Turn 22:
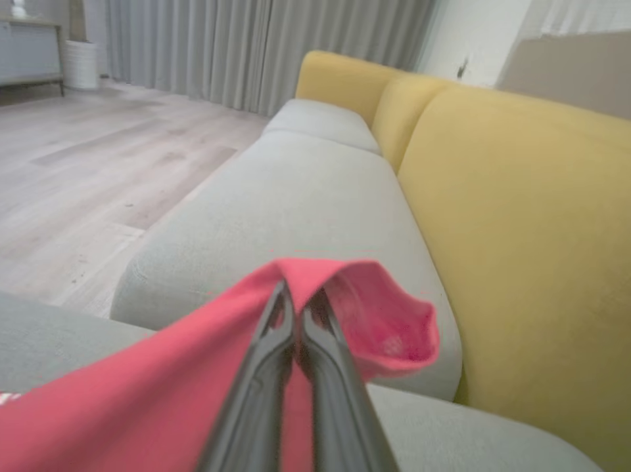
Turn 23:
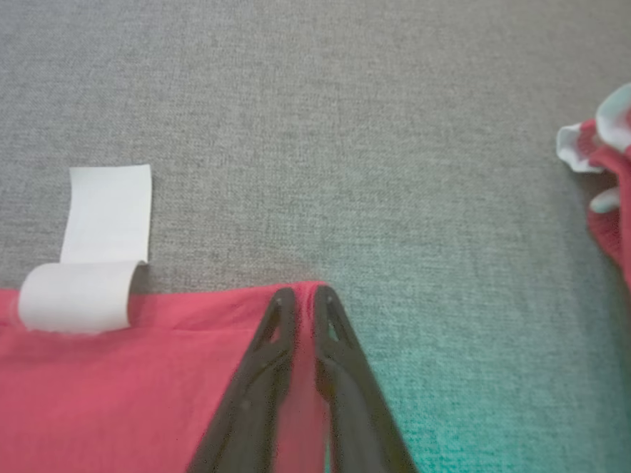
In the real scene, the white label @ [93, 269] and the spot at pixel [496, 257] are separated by 12.1 centimetres, point to point.
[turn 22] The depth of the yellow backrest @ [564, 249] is 43.0 centimetres.
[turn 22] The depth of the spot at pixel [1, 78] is 184.3 centimetres.
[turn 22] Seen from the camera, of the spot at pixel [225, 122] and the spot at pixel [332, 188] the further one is the spot at pixel [225, 122].
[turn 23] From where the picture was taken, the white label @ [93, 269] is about 9.3 centimetres away.
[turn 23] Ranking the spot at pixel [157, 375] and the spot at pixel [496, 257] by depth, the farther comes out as the spot at pixel [496, 257].
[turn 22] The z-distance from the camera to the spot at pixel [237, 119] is 293.8 centimetres.
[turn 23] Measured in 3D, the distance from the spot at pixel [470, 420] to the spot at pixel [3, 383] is 12.6 centimetres.
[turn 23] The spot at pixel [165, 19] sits 15.1 centimetres from the camera.
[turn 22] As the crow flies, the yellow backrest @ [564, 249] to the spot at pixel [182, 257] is 52.8 centimetres.
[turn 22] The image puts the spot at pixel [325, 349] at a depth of 7.0 centimetres.
